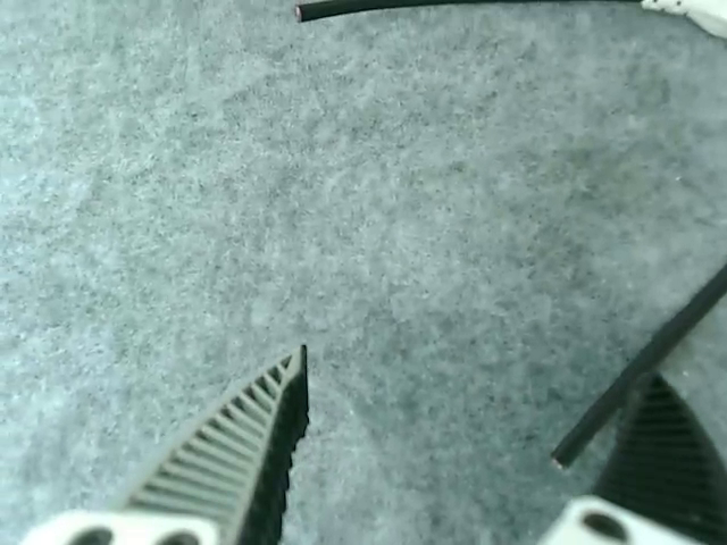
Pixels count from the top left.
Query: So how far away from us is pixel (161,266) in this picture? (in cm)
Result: The depth of pixel (161,266) is 18 cm.
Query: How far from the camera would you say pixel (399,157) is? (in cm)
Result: Measured from the camera, pixel (399,157) is 18 cm away.
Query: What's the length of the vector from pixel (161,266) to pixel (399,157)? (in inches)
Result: As the crow flies, pixel (161,266) to pixel (399,157) is 4 in.
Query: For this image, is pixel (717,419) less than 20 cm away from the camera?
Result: Yes.
